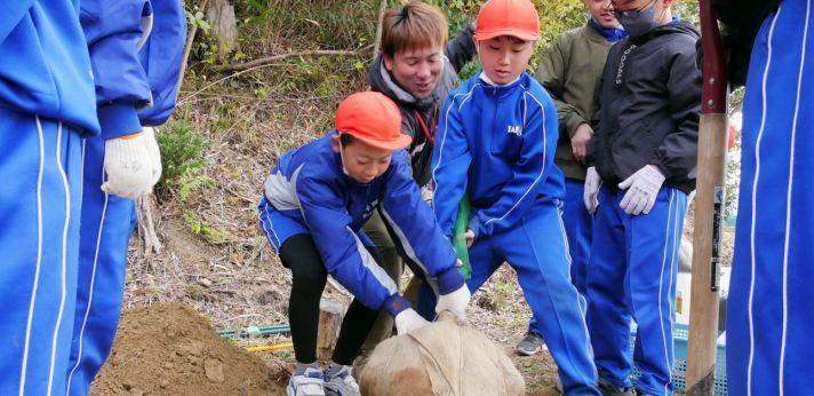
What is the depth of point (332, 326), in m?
4.293
